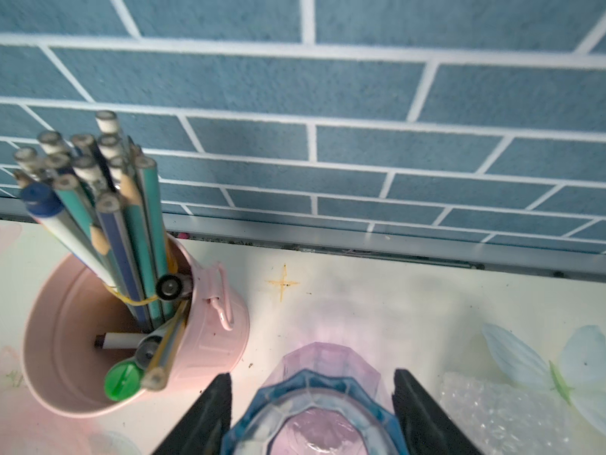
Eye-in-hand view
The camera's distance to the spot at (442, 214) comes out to 24.6 cm.
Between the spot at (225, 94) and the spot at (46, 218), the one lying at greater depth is the spot at (225, 94).
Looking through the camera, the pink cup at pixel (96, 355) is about 16.6 cm away.
